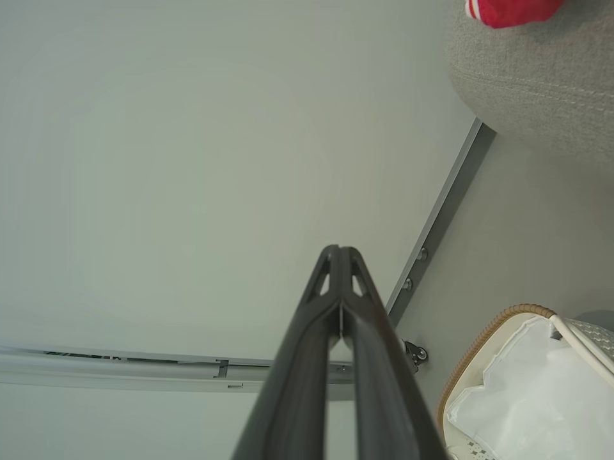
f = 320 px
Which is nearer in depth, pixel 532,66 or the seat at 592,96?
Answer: The seat at 592,96
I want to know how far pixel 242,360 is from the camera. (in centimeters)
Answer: ~88 centimeters
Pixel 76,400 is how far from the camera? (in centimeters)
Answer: ~68 centimeters
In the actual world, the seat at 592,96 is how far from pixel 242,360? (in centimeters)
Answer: ~91 centimeters
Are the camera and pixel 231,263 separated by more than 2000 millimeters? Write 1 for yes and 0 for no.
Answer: 0
